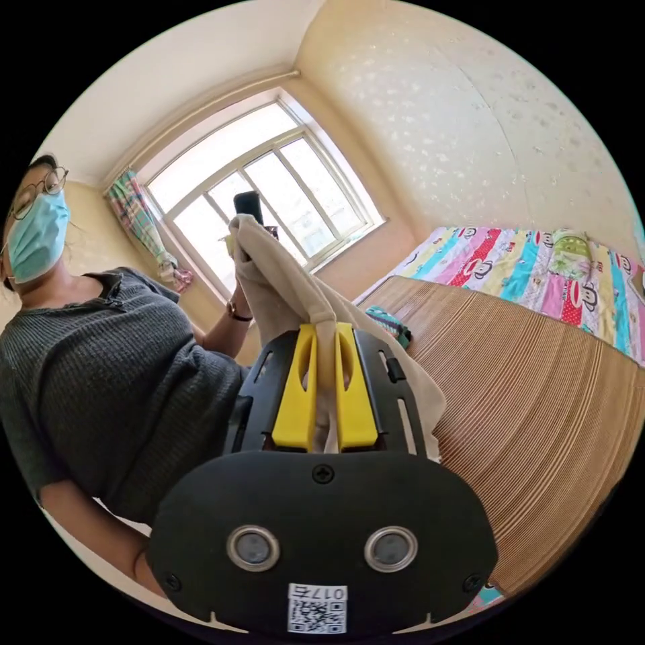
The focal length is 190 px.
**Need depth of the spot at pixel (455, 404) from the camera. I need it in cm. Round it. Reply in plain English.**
The spot at pixel (455, 404) has a depth from the camera of 59 centimeters.

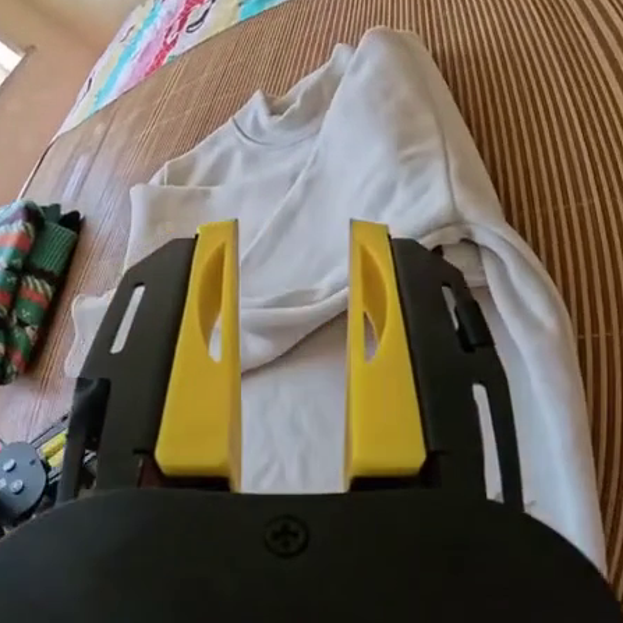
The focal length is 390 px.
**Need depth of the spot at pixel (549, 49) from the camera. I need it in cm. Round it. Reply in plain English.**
The spot at pixel (549, 49) has a depth from the camera of 28 centimeters.

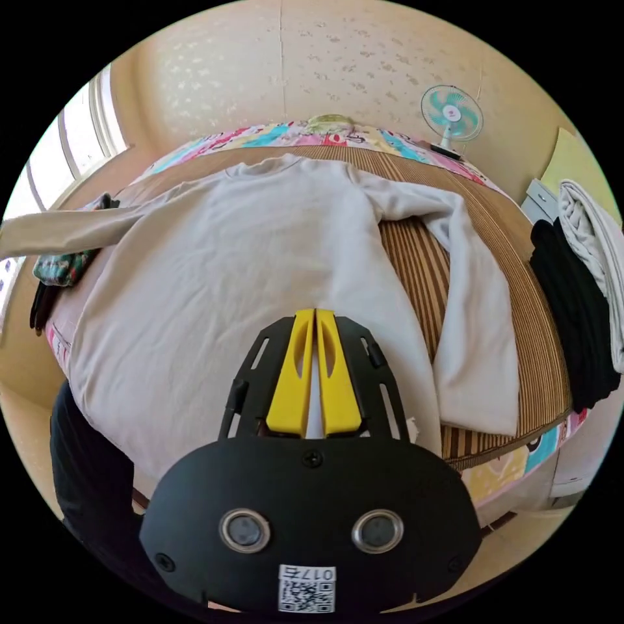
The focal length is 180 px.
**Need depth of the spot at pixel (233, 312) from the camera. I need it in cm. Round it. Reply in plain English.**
The spot at pixel (233, 312) has a depth from the camera of 18 centimeters.

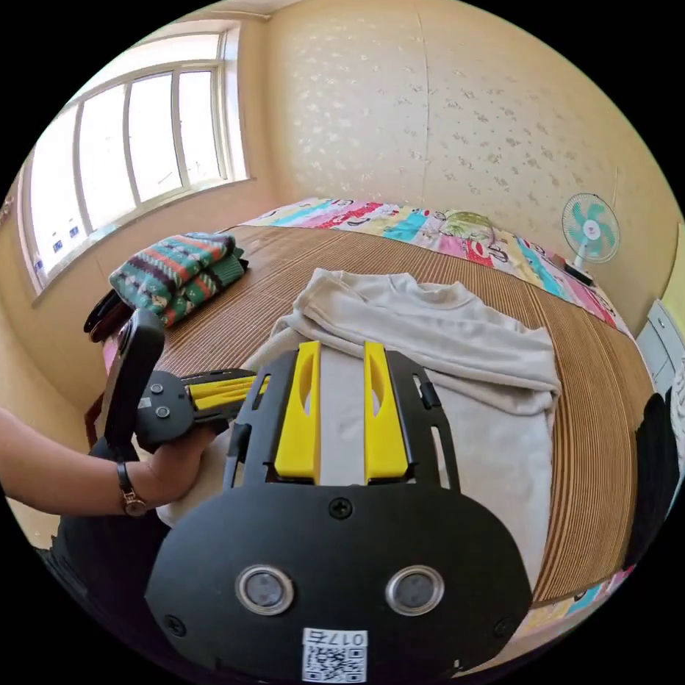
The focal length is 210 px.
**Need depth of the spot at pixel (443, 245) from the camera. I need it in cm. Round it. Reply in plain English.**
The spot at pixel (443, 245) has a depth from the camera of 78 centimeters.

